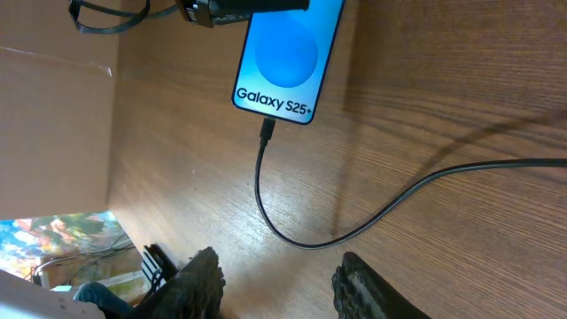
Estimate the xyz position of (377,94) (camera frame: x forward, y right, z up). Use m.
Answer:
(0.246, 0.083, 0.055)

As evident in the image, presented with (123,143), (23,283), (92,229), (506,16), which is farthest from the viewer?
(92,229)

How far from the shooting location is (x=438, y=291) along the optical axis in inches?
8.33

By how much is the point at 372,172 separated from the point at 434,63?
0.10 meters

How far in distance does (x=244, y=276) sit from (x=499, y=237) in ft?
0.95

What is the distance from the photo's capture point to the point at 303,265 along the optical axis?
0.30 m

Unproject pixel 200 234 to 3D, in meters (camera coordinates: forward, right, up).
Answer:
(0.455, -0.127, -0.120)

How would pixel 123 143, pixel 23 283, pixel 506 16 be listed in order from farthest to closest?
pixel 123 143, pixel 23 283, pixel 506 16

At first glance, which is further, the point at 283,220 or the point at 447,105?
the point at 283,220

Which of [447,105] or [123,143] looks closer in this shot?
[447,105]

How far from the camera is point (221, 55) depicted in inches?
16.24

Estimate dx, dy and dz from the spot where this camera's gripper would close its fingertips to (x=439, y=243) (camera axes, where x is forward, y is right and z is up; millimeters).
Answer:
(116, 118, -28)

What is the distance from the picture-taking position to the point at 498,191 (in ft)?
0.61

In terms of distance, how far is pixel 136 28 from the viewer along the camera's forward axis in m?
0.66

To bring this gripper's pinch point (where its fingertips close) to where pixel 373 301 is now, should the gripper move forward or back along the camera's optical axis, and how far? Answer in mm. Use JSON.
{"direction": "back", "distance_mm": 33}

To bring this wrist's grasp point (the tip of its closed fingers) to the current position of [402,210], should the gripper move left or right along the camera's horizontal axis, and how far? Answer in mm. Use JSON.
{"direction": "right", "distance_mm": 98}

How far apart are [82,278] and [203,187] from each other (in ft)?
7.31

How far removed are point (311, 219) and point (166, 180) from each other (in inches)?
13.78

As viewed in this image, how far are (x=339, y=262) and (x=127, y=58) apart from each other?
704mm

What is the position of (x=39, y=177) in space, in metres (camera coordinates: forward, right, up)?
(0.709, -0.602, -0.047)

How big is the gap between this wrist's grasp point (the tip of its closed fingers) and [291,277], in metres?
0.24

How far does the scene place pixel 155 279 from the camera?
520mm

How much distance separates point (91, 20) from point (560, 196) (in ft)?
2.92

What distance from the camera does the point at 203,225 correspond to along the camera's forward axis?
44.8 cm

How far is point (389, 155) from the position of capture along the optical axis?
0.782 ft

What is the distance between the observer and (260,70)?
25.0 centimetres

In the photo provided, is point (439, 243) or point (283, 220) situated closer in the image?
point (439, 243)
